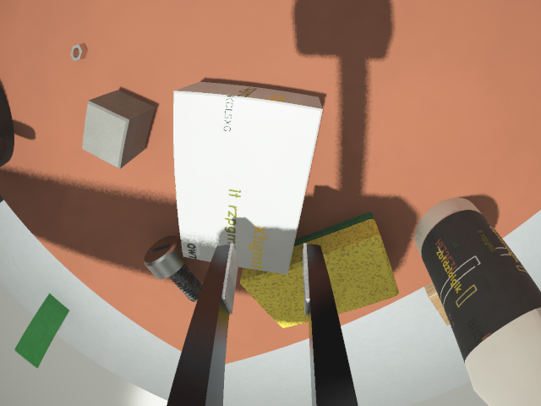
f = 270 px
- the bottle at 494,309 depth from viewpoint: 0.080 m
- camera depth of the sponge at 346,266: 0.148 m
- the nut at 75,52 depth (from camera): 0.117 m
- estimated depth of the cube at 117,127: 0.114 m
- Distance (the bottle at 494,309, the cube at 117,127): 0.193 m
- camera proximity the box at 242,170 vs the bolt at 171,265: the box
